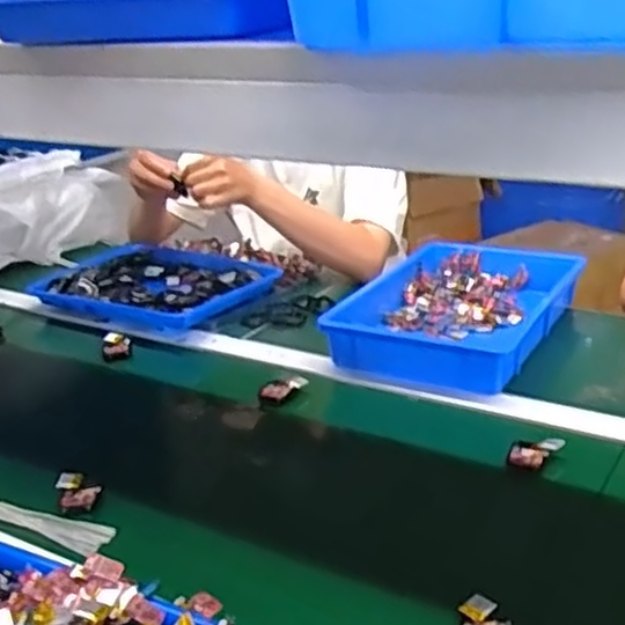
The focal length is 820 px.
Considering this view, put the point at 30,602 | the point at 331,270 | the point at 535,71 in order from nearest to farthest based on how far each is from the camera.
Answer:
the point at 535,71 → the point at 30,602 → the point at 331,270

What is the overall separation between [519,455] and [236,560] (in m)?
0.319

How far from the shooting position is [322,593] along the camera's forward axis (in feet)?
2.968

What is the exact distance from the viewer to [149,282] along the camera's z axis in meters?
1.224

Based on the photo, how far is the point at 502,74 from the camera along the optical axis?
0.347m

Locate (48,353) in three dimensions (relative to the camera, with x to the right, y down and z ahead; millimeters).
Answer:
(-374, 63, 1190)

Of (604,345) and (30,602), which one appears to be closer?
(30,602)

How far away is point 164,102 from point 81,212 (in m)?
1.033

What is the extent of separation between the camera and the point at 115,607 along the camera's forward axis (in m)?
0.575

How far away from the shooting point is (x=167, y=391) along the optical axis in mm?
1374

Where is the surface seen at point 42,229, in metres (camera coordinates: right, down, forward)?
(-0.440, -0.131, 1.387)

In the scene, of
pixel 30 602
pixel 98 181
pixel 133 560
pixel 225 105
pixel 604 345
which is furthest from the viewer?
pixel 98 181

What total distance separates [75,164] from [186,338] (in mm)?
508

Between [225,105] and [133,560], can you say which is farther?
[133,560]

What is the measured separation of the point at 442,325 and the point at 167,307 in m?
0.376

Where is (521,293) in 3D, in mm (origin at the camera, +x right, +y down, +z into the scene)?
(298, -25, 1147)

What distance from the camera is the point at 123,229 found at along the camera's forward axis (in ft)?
4.951

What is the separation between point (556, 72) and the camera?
0.334 m

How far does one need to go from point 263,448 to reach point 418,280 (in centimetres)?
51.8

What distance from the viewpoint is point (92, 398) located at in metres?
1.284

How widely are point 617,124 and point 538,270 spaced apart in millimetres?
840

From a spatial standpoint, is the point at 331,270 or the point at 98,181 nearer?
the point at 331,270

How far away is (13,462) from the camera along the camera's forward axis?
4.185 feet
